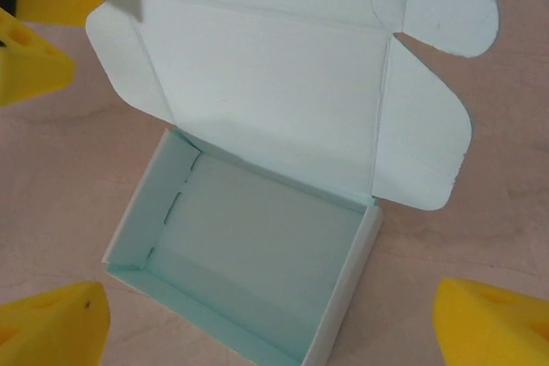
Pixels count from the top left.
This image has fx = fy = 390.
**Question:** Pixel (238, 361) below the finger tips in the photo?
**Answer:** yes

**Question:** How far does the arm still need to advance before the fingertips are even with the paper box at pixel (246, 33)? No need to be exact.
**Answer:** 0.10 metres

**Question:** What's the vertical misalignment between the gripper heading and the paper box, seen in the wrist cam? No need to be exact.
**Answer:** 0.05 metres up

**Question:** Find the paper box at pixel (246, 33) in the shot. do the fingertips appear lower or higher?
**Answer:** lower

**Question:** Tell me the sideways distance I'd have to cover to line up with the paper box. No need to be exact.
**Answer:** 0.01 metres to the left

